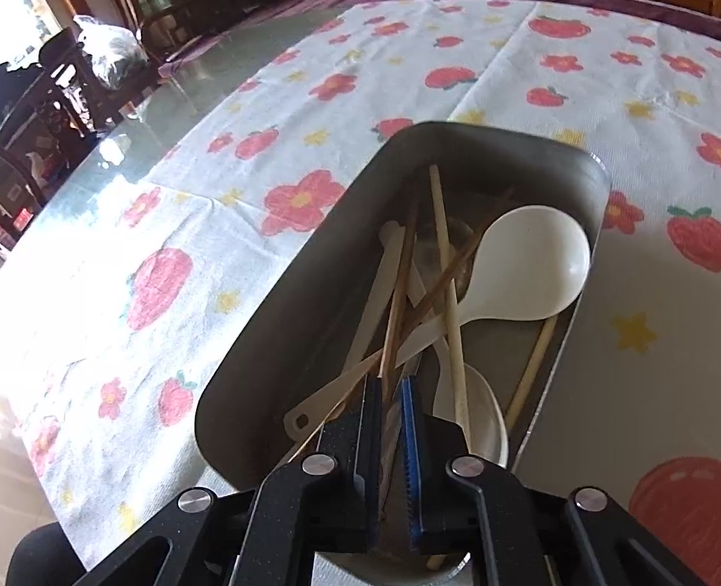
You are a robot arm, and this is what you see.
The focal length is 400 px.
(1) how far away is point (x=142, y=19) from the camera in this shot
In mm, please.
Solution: Around 1221 mm.
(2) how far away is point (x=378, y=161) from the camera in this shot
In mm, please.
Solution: Around 206 mm.
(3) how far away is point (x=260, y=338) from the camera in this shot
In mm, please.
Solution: Around 173 mm.
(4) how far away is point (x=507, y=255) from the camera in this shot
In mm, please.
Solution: Around 183 mm.
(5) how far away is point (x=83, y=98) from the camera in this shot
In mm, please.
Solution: Around 1165 mm.
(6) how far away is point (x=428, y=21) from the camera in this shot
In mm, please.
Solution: Around 446 mm.
